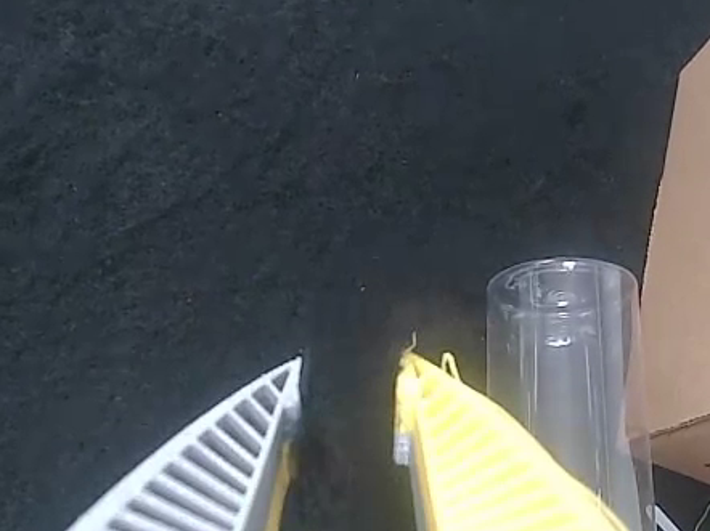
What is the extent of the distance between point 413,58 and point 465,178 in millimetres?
50

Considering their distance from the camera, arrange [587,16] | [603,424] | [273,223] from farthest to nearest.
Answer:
1. [587,16]
2. [273,223]
3. [603,424]

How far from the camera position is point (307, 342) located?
20.8 centimetres

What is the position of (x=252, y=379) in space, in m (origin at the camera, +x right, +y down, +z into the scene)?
(-0.028, 0.031, 0.200)

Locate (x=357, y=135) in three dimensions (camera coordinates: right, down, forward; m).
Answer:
(0.001, -0.042, 0.239)

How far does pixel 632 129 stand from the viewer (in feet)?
0.86

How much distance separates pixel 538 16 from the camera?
277 millimetres

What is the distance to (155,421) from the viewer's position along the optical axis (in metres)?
0.19

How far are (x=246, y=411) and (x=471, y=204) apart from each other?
12.9 centimetres

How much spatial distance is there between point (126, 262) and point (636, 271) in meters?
0.16

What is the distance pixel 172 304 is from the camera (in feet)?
0.67

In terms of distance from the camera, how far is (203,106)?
233mm

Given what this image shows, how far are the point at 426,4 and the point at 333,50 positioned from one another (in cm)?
4.4

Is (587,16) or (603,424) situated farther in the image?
(587,16)

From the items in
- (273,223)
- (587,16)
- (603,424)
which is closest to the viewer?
(603,424)

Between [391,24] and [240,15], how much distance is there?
0.05 meters

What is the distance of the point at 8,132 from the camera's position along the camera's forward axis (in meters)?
0.22

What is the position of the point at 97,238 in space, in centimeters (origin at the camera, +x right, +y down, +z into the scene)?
(-7.2, -0.8, 20.9)

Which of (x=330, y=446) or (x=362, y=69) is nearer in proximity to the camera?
(x=330, y=446)

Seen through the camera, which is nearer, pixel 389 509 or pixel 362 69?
pixel 389 509

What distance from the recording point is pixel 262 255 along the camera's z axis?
0.22 metres

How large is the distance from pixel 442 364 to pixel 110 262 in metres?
0.10

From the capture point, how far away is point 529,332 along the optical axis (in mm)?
195
